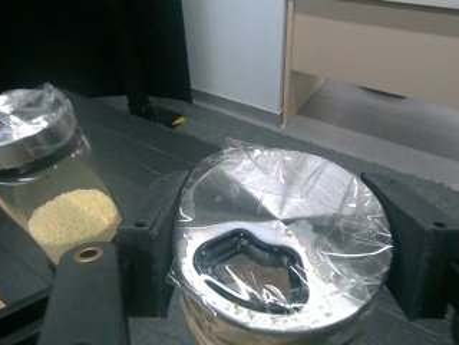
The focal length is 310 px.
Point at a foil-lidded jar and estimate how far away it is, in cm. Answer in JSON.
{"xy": [280, 237], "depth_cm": 7.8}
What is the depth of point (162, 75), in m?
1.582
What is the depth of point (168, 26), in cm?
140.2
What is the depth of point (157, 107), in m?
1.963
